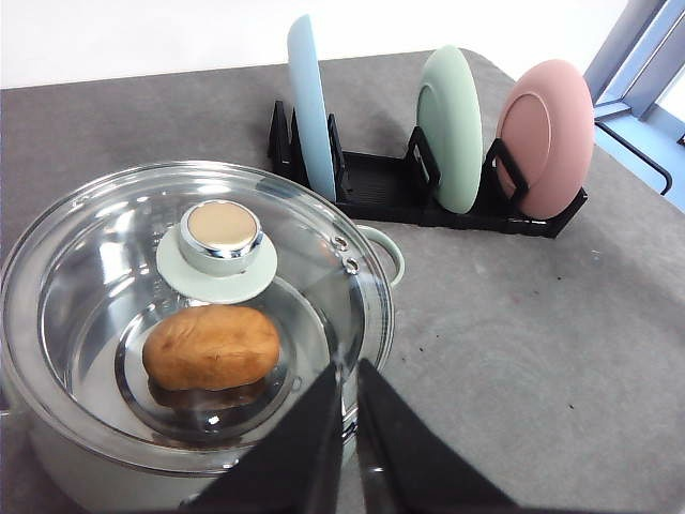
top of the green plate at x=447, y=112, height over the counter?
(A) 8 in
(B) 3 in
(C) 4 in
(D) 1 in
A

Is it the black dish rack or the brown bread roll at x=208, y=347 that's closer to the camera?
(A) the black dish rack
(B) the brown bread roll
B

